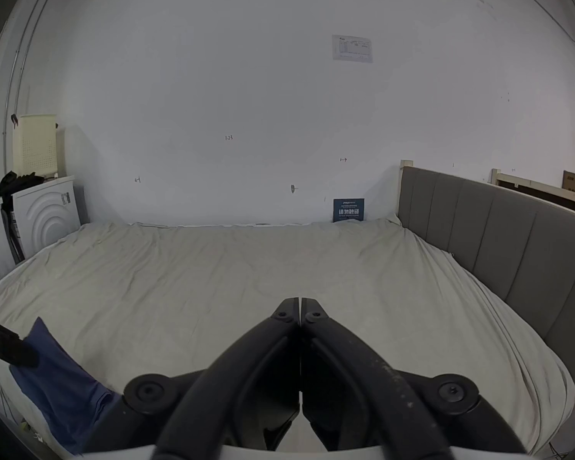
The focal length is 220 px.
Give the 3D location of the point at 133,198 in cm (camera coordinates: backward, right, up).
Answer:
(-118.9, -100.3, 17.6)

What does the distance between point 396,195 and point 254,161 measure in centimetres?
82.5

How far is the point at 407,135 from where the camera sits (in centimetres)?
101.9

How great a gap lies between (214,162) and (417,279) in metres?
1.080

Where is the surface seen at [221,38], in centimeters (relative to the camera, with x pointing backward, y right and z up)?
(-84.4, -39.2, 102.6)

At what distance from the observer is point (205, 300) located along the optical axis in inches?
21.80

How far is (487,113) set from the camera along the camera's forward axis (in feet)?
2.945

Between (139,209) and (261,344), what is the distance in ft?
4.901

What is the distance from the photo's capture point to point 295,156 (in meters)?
1.090

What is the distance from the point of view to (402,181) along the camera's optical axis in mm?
1003

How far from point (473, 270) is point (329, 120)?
3.090 ft

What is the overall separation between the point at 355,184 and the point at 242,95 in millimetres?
778

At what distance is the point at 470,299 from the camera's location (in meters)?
0.416

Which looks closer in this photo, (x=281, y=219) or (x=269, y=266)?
(x=269, y=266)

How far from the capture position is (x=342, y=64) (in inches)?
35.30

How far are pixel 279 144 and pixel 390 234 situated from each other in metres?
0.706

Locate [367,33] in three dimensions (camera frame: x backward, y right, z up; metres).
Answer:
(-0.811, 0.427, 1.080)

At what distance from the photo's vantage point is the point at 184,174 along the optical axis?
1.130 metres

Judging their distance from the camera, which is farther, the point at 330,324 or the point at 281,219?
the point at 281,219

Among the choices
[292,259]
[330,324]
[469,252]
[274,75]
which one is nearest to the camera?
[330,324]

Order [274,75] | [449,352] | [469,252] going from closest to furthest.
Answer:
[449,352]
[469,252]
[274,75]

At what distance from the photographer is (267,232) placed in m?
1.031

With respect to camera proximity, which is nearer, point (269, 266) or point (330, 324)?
point (330, 324)
